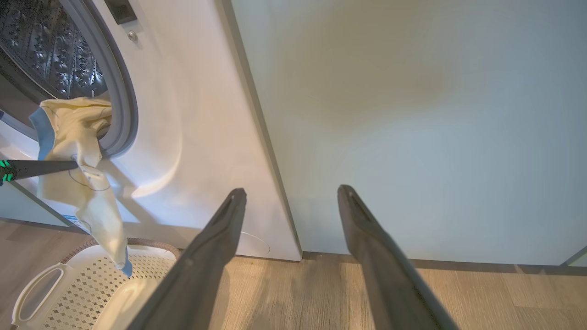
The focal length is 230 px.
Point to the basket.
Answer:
(41, 279)

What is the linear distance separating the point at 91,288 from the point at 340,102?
2.055 feet

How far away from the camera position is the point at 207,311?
0.066 meters

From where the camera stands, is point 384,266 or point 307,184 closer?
point 384,266

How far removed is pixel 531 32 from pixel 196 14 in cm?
23.9

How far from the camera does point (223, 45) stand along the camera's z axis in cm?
18.2

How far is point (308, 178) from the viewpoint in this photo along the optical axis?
276 millimetres

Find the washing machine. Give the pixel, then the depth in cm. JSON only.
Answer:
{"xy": [184, 114], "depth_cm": 24.0}

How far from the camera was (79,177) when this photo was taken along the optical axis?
308mm

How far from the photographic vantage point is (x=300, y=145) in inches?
9.54

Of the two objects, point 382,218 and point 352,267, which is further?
point 352,267

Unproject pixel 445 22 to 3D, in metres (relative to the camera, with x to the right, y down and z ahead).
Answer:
(0.105, -0.096, 0.146)

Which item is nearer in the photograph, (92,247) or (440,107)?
(440,107)

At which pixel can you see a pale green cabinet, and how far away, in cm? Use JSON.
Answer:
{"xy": [412, 114], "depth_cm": 19.6}

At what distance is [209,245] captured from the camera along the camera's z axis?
0.074 m

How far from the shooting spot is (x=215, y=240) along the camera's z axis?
0.250 ft

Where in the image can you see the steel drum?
[41,45]

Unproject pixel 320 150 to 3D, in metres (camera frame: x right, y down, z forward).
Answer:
(0.032, -0.014, 0.243)

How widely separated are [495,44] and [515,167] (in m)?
0.137

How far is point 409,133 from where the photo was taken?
209mm

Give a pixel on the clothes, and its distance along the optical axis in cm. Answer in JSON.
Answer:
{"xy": [76, 132], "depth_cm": 31.1}

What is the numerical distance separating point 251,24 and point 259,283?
46.6 centimetres
